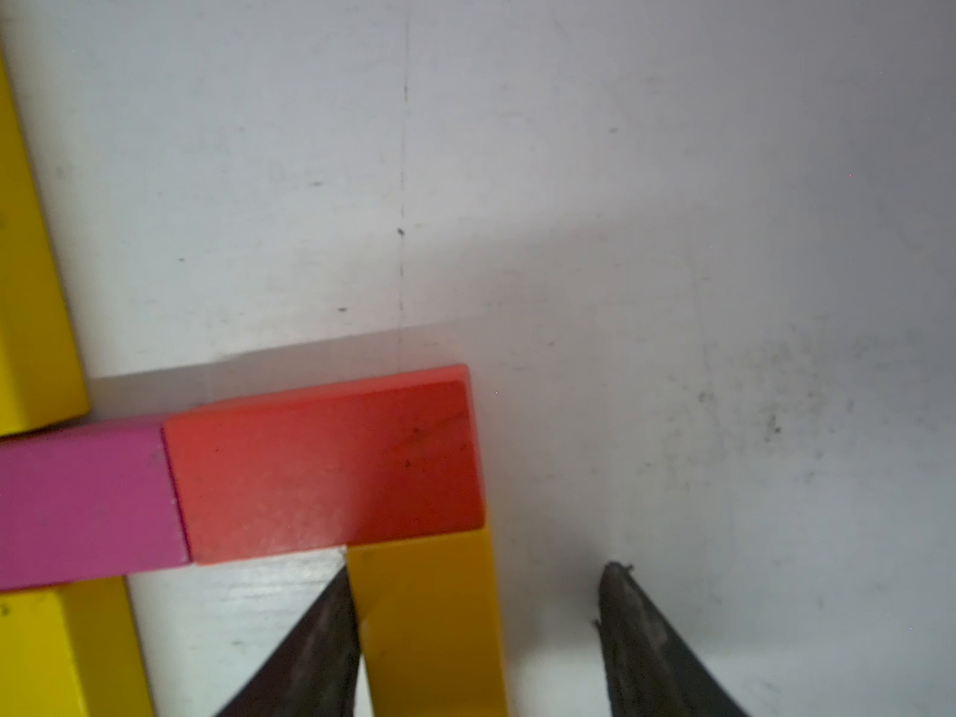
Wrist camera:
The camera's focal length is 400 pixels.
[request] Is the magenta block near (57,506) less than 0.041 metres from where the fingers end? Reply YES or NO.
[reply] NO
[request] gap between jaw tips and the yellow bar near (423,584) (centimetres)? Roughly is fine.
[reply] 2
